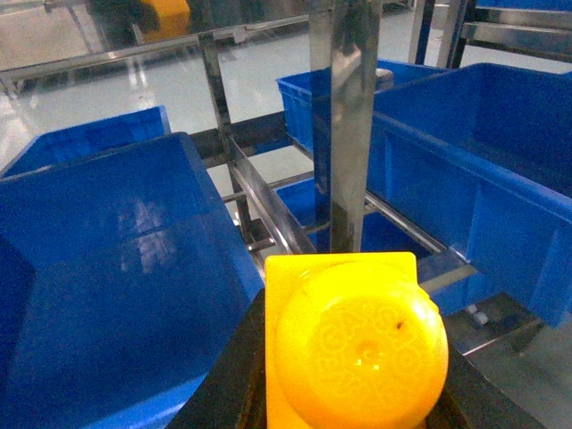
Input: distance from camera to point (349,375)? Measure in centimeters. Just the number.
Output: 6
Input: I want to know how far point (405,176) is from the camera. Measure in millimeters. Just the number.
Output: 591
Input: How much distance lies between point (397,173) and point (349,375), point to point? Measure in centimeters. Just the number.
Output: 59
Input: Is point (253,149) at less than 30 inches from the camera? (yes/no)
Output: no
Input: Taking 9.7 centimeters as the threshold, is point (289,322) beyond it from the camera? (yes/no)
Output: no
